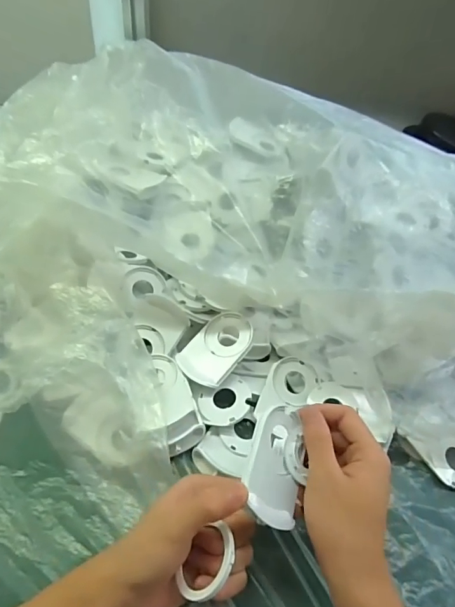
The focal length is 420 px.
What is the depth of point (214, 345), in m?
0.431
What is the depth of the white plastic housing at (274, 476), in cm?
31.1
